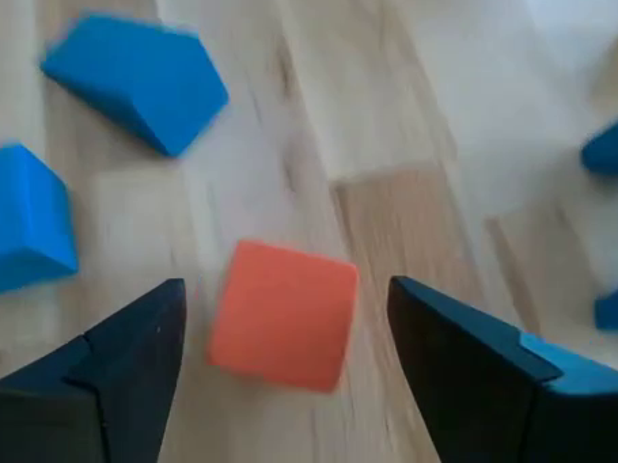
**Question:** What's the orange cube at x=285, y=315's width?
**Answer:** 29 mm

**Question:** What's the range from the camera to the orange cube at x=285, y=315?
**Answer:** 99 mm

